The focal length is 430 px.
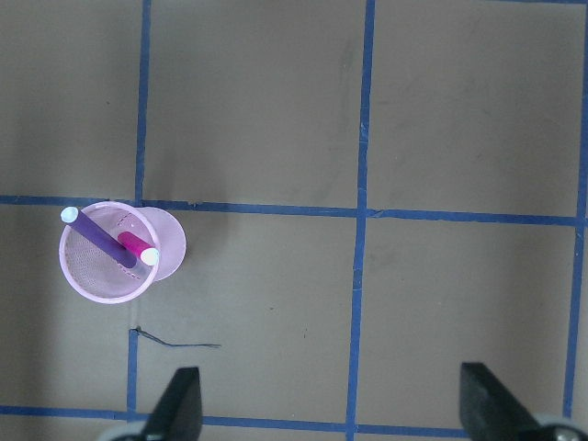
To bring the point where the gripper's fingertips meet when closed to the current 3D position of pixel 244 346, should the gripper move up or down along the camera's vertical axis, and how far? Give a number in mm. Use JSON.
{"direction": "down", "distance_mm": 82}

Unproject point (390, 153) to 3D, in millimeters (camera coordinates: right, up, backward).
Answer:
(104, 74, -465)

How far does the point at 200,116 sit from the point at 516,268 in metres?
0.39

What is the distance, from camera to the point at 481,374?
0.13 meters

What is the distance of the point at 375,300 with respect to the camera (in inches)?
18.60

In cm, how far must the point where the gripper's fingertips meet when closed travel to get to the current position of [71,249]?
31.5

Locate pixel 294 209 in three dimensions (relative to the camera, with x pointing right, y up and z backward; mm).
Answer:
(-1, 14, -470)

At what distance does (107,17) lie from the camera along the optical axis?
463 mm

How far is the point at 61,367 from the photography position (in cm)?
48.1

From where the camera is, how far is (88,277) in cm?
40.2

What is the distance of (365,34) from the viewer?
0.46 meters

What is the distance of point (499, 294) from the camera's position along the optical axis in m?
0.47

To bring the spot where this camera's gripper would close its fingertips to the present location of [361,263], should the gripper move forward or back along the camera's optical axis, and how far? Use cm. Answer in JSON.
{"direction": "forward", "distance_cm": 31.1}

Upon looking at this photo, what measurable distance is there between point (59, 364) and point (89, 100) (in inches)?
11.71

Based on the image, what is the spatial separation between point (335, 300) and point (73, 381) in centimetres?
31.1

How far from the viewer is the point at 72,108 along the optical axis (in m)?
0.47

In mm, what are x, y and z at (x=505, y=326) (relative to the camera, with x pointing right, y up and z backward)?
(233, -116, -471)

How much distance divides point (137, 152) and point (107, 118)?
49 millimetres

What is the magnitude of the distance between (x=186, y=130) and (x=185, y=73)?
0.06 metres

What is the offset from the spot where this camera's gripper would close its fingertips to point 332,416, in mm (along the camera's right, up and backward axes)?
(29, -161, -318)

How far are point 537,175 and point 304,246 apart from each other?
26.5 cm

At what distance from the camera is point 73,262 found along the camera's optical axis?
15.28 inches
